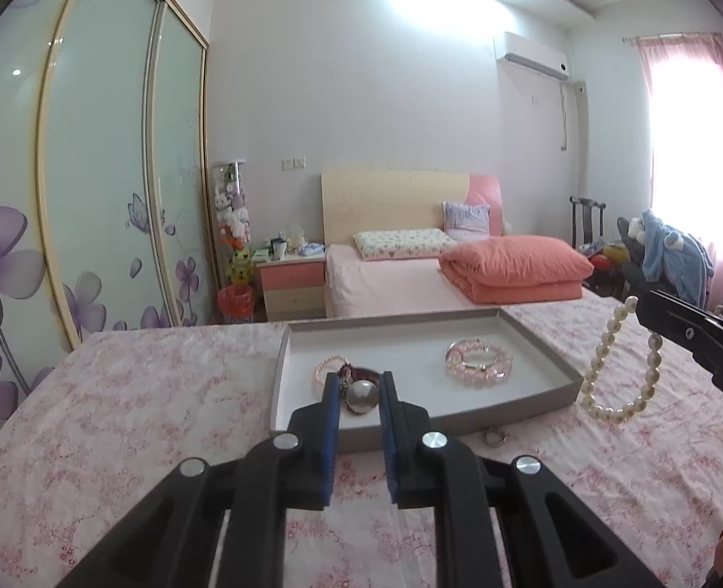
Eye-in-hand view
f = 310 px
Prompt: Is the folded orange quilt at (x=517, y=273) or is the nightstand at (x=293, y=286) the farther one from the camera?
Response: The nightstand.

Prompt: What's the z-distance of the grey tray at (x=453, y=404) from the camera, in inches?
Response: About 11.7 in.

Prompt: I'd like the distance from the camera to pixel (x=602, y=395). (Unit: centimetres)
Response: About 27.4 cm.

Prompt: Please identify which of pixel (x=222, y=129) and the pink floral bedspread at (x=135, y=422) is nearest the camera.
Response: The pink floral bedspread at (x=135, y=422).

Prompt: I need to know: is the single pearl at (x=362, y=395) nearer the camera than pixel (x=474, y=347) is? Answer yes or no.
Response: Yes.

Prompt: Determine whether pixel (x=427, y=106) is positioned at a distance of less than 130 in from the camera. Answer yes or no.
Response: Yes.

